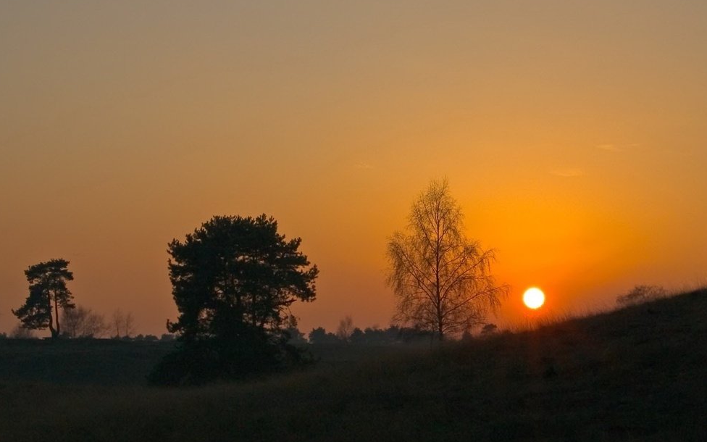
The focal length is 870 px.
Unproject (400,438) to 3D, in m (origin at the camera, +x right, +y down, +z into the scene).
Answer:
(0.98, 4.57, 18.22)

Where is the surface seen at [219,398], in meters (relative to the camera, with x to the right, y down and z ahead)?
(-3.98, 5.27, 25.73)

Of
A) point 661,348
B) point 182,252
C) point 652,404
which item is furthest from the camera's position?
point 182,252

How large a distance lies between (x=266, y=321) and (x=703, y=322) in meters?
27.4

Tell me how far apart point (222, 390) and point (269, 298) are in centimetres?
1703

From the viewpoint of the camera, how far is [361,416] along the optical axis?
2092 centimetres

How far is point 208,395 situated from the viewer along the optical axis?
26774 millimetres

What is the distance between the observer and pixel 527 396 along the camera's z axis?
20.3 meters

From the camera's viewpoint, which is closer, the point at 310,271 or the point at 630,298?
the point at 630,298

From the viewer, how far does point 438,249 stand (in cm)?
4149

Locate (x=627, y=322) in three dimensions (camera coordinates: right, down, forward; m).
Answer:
(7.88, 2.91, 24.92)

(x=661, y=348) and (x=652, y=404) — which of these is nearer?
(x=652, y=404)

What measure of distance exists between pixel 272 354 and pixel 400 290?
761cm

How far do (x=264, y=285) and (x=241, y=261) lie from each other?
1.75 m

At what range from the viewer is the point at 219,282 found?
45600 mm

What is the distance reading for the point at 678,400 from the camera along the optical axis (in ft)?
57.2

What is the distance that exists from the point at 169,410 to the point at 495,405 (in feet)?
30.7

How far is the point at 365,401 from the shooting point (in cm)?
2262

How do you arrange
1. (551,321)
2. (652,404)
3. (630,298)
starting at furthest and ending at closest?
(630,298), (551,321), (652,404)

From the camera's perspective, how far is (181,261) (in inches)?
1836

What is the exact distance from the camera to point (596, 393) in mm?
19270

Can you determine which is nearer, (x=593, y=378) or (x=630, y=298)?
(x=593, y=378)

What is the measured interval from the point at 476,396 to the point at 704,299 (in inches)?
335
